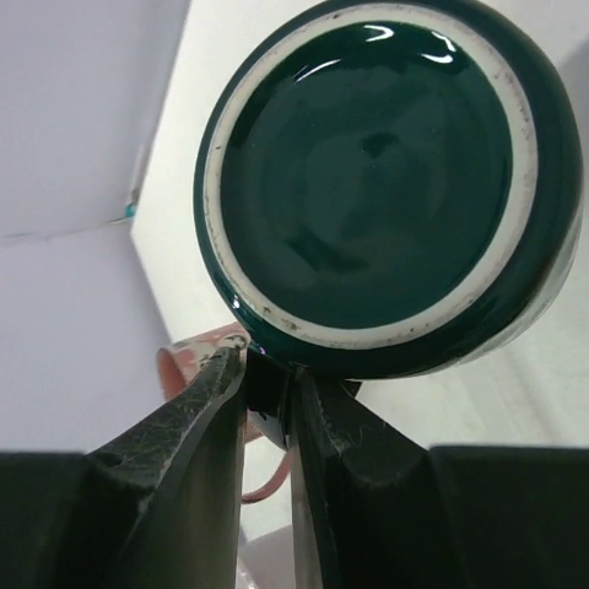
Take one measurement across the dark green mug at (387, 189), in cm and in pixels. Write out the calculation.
True span ~ 8.0 cm
Endpoints: (195, 189), (581, 189)
Apparent span = 581 - 195 = 386 px
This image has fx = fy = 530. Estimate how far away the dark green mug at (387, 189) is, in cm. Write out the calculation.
Depth = focal length * true span / apparent span = 530 * 8.0 / 386 = 11.0 cm
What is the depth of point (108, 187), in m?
0.79
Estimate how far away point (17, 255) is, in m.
0.85
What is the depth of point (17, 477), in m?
0.03
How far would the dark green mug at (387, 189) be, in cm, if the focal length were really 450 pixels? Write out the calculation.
Depth = focal length * true span / apparent span = 450 * 8.0 / 386 = 9.3 cm
